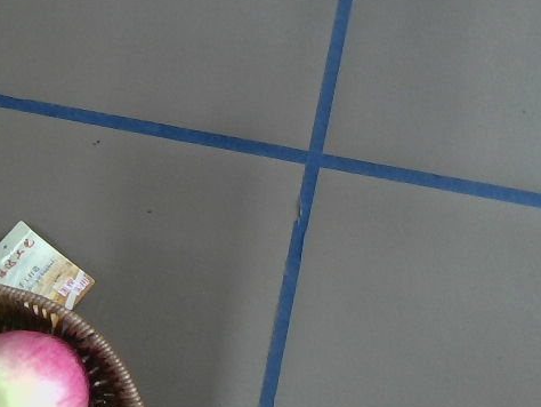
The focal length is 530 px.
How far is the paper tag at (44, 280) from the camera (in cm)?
39.6
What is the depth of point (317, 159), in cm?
38.2
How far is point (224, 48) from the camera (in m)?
0.392
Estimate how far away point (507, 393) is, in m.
0.361
